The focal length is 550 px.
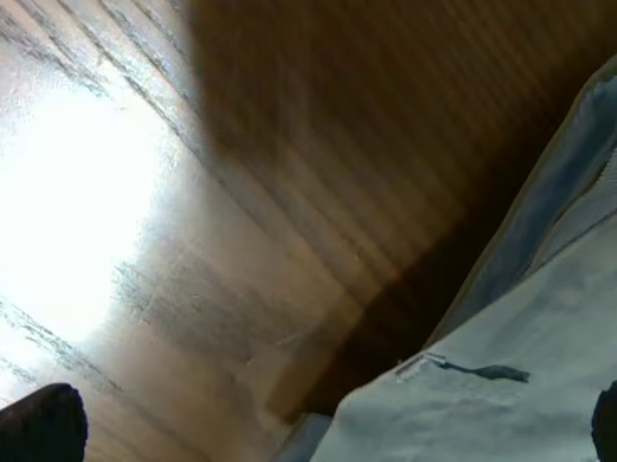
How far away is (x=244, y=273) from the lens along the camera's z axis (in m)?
0.17

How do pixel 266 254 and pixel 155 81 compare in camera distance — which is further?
pixel 266 254

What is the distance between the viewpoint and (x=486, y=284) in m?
0.17

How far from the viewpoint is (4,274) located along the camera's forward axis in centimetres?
16.1

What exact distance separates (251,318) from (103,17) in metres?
0.09

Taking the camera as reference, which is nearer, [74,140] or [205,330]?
[74,140]

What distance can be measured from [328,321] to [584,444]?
117 millimetres

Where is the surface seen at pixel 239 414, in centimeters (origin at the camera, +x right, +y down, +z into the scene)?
(-2.3, 6.3, 19.0)

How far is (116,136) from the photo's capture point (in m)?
0.14

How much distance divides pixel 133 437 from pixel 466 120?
0.15m

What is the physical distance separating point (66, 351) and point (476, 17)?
15.4 cm

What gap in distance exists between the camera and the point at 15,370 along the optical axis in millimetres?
176

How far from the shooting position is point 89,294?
165mm

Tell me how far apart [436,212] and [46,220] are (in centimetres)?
11.0

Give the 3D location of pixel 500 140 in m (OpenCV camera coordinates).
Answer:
(0.055, -0.026, 0.151)

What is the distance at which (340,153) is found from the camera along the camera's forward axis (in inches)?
5.92

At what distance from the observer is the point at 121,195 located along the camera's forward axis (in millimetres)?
152

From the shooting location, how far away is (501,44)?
13.9 centimetres

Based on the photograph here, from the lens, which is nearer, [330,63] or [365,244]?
[330,63]

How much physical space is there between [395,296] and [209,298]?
0.190ft

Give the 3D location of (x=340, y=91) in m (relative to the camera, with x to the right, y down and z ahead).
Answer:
(0.009, -0.037, 0.143)
